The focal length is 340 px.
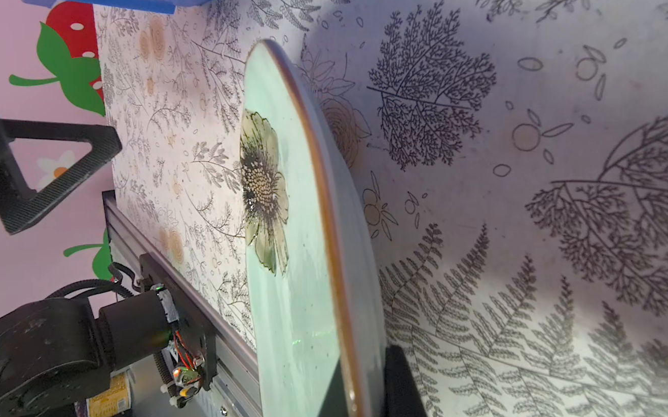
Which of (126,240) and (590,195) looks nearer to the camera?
(590,195)

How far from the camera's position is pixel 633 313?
0.318 ft

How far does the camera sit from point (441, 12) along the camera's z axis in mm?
122

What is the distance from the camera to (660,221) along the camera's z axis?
8.7 centimetres

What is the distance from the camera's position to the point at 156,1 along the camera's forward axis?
25.0cm

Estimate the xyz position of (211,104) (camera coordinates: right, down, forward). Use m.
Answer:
(-0.096, -0.079, 0.282)

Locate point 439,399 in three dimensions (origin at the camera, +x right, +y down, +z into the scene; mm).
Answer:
(50, 82, 162)

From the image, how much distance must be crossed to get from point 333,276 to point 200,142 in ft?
0.883

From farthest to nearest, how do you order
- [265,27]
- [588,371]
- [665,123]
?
[265,27] > [588,371] > [665,123]

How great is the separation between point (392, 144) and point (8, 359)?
36.4 centimetres

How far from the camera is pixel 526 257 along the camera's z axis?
11.8 centimetres

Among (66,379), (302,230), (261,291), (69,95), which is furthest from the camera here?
(69,95)

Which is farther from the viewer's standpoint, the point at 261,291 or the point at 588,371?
the point at 261,291

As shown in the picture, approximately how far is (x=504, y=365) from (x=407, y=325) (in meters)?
0.047

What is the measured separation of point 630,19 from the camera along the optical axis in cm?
8.2

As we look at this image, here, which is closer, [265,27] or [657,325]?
[657,325]

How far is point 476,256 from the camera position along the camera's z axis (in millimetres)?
133

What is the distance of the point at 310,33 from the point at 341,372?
15.9cm

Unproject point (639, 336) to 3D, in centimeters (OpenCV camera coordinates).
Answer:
(9.3, 3.6, 9.7)

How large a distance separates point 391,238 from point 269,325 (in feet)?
0.361

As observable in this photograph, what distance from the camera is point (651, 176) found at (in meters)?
0.086

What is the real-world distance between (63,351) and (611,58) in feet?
1.407

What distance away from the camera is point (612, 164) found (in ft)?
0.303
